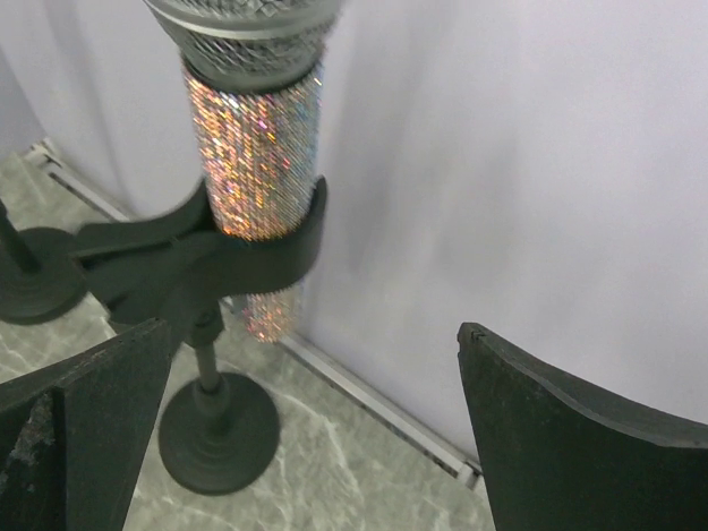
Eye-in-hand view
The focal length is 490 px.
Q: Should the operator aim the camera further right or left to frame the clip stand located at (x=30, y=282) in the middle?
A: Left
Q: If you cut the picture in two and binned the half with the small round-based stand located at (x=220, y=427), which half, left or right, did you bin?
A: Left
